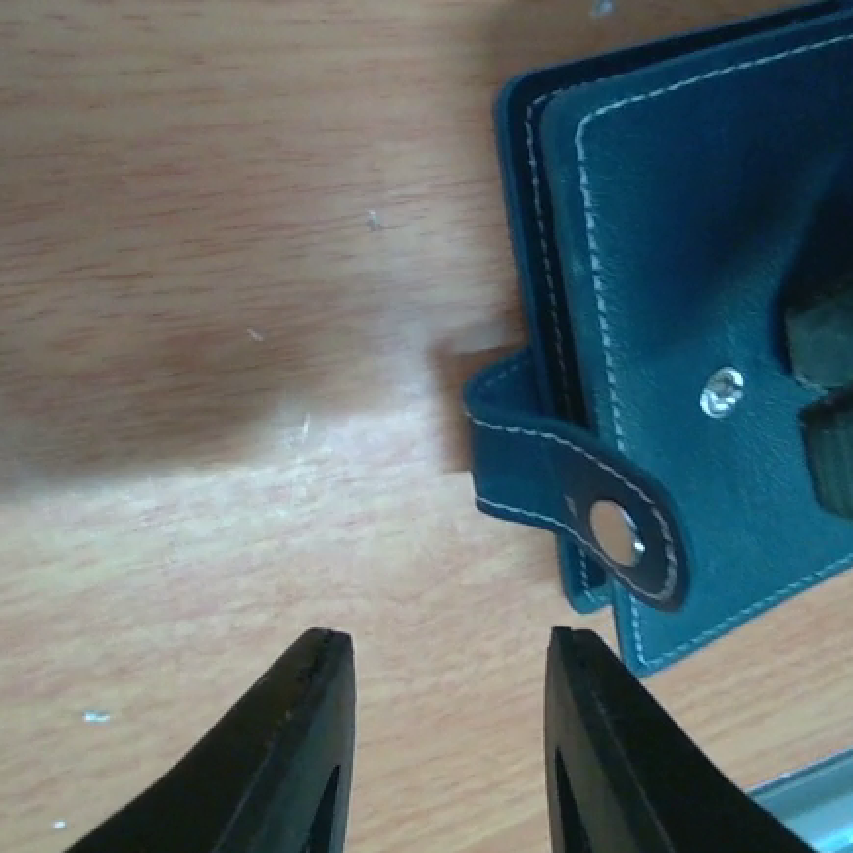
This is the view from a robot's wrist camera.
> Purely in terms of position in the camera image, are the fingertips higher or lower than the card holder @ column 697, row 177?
Lower.
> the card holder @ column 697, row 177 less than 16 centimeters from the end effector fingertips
Yes.
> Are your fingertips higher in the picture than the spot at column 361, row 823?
Yes.
